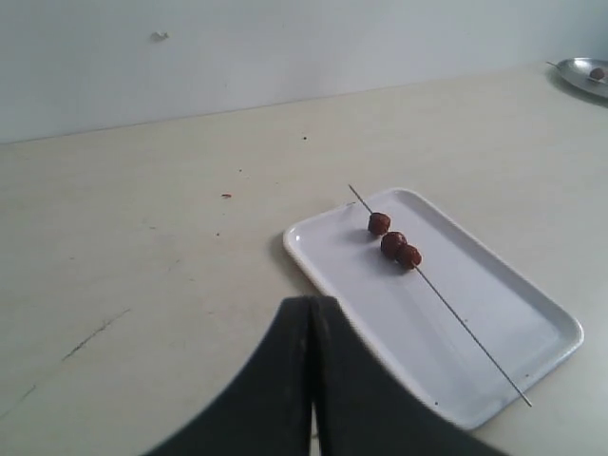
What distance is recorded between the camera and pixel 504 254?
1.684 ft

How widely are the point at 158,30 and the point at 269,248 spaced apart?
1.078 ft

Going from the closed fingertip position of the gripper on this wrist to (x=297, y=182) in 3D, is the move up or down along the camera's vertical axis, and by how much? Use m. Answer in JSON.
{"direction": "up", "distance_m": 0.062}

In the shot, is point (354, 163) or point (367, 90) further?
point (367, 90)

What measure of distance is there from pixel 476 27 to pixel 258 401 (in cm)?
89.3

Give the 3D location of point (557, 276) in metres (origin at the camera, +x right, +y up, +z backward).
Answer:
(0.265, -0.073, -0.492)

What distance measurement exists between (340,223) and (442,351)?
179mm

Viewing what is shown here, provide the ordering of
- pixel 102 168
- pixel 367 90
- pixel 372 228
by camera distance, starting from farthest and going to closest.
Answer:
1. pixel 367 90
2. pixel 102 168
3. pixel 372 228

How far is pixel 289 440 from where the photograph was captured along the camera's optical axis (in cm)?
6.1

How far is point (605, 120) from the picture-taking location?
30.78 inches

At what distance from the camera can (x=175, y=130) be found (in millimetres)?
668

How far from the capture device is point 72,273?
0.452 m

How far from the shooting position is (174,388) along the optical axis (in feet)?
1.211

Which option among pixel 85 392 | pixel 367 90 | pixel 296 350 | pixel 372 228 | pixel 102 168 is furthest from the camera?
pixel 367 90

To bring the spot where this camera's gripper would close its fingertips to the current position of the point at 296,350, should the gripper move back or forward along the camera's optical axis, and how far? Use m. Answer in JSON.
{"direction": "back", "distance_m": 0.031}

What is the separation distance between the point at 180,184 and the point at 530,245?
413mm

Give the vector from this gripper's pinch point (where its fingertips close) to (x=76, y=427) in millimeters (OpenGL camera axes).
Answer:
(-165, -128, -222)

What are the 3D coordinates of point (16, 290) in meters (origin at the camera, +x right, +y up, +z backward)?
(-0.261, -0.077, -0.433)

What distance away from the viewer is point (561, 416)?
1.226 feet

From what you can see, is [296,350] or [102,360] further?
[102,360]

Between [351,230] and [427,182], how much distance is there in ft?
0.484

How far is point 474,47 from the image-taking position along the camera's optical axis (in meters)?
0.861

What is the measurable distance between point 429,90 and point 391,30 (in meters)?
0.131

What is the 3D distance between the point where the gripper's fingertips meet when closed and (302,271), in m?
0.353

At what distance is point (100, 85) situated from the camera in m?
0.618

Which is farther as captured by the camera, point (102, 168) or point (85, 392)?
point (102, 168)

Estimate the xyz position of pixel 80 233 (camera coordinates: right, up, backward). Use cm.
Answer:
(-23.3, -2.8, -49.5)
